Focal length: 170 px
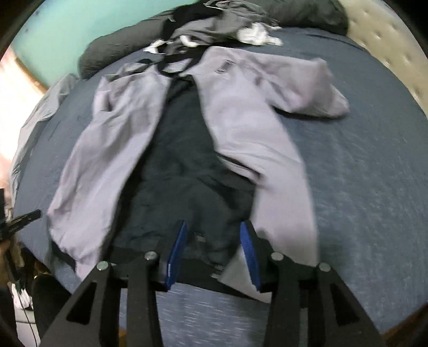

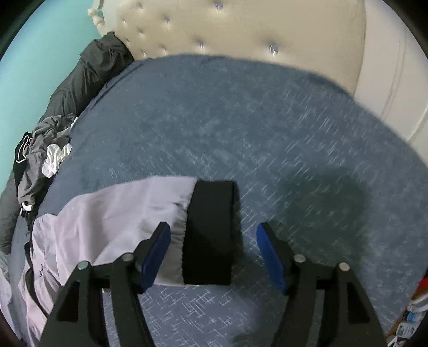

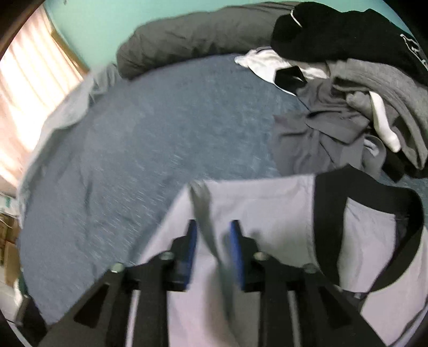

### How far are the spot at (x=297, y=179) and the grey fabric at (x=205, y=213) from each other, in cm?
9.8 centimeters

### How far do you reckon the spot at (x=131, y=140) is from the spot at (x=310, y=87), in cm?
35.2 centimeters

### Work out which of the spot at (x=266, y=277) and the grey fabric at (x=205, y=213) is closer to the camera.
the spot at (x=266, y=277)

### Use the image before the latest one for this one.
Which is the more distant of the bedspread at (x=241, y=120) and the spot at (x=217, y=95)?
the spot at (x=217, y=95)

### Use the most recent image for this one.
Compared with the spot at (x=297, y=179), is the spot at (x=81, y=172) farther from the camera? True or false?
true

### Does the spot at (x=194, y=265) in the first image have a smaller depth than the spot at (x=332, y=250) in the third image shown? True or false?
false

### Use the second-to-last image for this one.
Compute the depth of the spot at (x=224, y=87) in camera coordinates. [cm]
20.3 centimeters

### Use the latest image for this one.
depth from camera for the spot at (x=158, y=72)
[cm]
46.9 centimeters

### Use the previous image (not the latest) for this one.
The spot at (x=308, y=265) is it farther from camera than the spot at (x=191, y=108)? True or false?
false

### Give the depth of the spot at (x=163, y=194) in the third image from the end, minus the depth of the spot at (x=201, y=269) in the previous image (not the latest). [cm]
11.5 centimeters

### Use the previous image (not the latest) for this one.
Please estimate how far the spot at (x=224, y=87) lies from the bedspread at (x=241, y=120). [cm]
7.2 centimeters

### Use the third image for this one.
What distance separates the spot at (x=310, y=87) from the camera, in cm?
20.2 centimeters

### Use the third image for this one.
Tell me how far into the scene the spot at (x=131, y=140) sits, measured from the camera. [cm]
30.4 centimeters

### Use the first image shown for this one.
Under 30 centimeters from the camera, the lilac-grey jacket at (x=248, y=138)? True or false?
true

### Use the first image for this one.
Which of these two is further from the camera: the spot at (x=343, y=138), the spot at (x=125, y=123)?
the spot at (x=125, y=123)

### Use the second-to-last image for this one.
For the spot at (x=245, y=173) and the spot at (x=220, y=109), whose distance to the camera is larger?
the spot at (x=220, y=109)

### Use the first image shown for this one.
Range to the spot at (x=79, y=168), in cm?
27.2 centimeters

